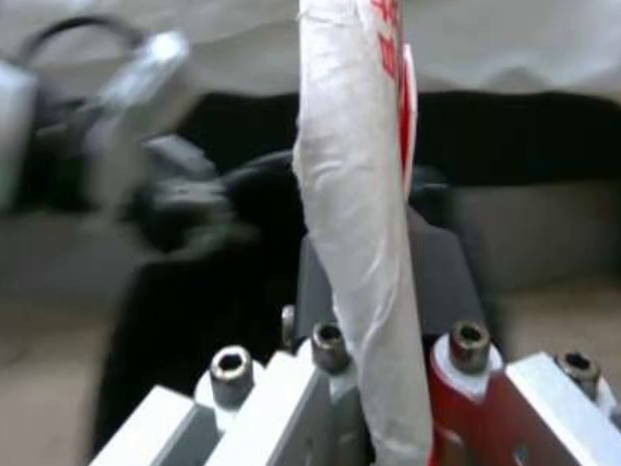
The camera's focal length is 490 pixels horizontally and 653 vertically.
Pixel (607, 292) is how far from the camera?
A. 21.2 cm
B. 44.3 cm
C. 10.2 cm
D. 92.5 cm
D
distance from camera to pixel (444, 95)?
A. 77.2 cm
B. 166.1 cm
A
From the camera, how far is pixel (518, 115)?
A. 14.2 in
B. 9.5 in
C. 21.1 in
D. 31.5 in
D
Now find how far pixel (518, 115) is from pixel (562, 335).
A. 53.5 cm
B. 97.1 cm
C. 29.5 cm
C
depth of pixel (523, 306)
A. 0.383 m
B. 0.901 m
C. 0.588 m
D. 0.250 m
B
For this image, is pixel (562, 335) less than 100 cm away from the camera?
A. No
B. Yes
B
